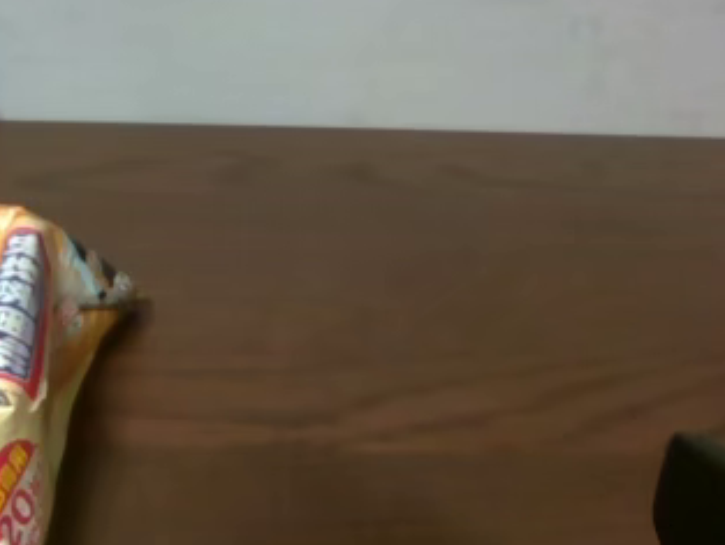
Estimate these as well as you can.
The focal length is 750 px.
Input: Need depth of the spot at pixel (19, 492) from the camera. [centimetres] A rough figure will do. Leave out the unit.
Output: 22
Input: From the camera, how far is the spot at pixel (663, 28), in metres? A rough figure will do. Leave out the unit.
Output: 0.59
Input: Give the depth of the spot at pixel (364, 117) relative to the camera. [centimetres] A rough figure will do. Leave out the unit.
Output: 60
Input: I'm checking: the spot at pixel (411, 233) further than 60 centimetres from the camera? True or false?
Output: False
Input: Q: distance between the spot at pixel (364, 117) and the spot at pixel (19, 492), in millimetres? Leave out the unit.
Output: 441
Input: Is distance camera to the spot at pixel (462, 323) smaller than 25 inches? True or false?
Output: True
